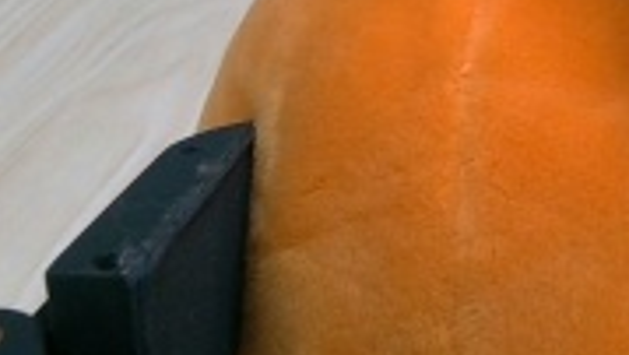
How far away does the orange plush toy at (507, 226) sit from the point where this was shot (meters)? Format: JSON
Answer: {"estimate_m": 0.071}
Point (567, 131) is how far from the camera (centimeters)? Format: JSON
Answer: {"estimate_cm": 7.1}
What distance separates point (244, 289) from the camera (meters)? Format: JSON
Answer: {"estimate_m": 0.087}
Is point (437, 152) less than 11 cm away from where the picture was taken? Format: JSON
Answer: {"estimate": true}
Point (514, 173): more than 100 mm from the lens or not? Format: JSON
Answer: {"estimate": false}
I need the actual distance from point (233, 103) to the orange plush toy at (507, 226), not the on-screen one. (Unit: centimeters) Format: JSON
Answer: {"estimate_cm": 4.1}
